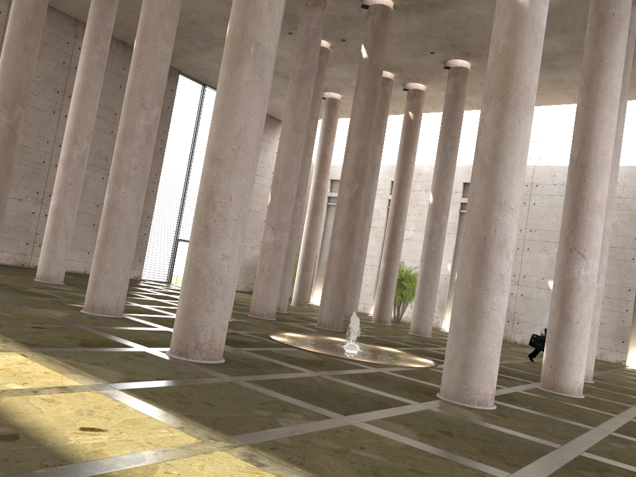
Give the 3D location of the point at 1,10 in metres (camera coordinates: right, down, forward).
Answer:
(-11.91, -8.59, 20.73)

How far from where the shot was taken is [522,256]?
82.6 feet

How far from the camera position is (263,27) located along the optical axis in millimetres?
8381

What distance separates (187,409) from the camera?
212 inches

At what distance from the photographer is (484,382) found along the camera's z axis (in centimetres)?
801

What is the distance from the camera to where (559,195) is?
24602 mm

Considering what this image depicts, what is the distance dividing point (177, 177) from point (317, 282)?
32.8ft

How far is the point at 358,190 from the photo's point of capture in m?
17.0

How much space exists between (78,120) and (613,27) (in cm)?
1488

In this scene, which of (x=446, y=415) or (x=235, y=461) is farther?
(x=446, y=415)

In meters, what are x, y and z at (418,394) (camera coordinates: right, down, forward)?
(1.50, 2.34, 8.25)

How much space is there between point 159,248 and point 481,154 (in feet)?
70.7

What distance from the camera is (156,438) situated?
14.4 feet

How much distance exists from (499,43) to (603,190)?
14.5 ft

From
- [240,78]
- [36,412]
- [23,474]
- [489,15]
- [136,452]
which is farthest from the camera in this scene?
[489,15]

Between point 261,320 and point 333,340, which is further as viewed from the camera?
point 261,320

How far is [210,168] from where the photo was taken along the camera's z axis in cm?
822

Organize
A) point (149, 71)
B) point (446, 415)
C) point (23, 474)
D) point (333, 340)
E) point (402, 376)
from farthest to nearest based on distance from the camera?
1. point (333, 340)
2. point (149, 71)
3. point (402, 376)
4. point (446, 415)
5. point (23, 474)

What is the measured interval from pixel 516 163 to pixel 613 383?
9418mm

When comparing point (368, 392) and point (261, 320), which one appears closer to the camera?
point (368, 392)

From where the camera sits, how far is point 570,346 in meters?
10.9

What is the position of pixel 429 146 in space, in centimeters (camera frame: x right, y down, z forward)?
(586, -481, 2895)

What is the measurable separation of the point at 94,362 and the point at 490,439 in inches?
189
